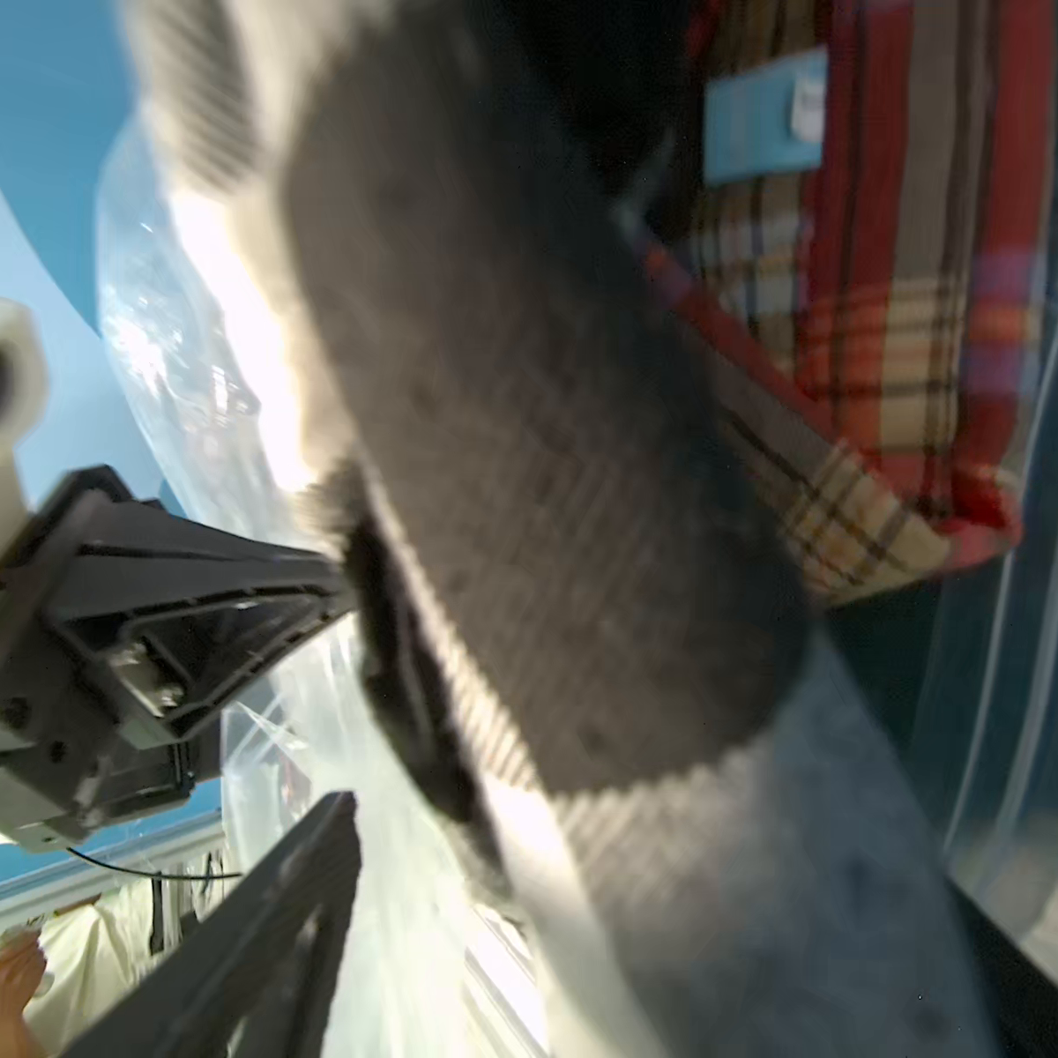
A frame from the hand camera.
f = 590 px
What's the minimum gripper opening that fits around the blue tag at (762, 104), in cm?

Around 2.4 cm, I'd say.

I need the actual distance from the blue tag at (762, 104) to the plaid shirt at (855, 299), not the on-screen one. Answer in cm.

Around 4.4 cm.

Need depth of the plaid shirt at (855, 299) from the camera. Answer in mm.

106 mm, roughly.

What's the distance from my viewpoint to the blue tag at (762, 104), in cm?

It's roughly 11.9 cm from the lens.

